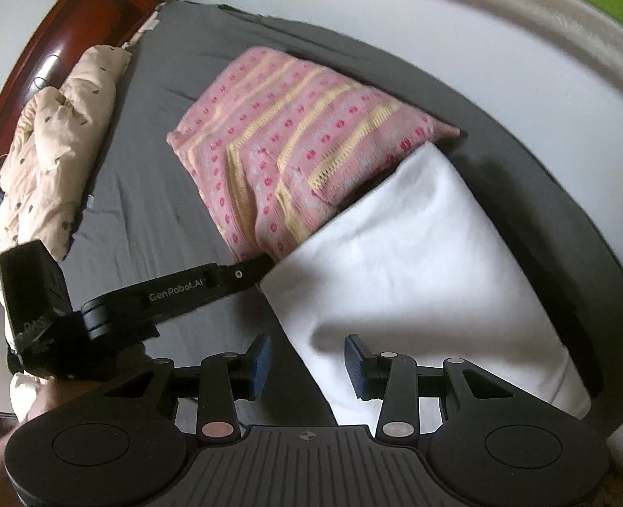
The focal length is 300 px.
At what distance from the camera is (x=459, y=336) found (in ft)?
0.459

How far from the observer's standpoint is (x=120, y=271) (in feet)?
1.372

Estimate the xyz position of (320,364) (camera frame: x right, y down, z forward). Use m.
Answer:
(0.006, 0.065, 0.174)

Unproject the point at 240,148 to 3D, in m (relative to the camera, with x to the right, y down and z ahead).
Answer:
(-0.066, -0.100, 0.276)

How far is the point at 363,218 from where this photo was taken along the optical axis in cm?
17.5

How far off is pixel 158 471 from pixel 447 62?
0.980 feet

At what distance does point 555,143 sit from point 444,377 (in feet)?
0.634

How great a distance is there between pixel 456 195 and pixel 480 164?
0.284 feet

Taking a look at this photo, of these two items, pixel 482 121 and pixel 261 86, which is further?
pixel 261 86

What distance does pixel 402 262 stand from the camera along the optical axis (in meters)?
0.161

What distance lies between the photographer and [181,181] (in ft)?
1.266

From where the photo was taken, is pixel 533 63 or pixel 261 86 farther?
pixel 261 86

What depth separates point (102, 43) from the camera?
1.041 meters

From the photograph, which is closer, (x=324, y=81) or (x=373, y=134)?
(x=373, y=134)

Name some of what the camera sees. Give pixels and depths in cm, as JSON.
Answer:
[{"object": "dark grey bedsheet", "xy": [143, 196], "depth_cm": 43.9}, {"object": "beige quilted duvet", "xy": [56, 163], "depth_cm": 54.6}, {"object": "white folded cloth", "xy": [422, 270], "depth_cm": 15.5}]

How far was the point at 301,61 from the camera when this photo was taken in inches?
11.45

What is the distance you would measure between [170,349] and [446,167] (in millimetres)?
319

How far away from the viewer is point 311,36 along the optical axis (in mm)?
344
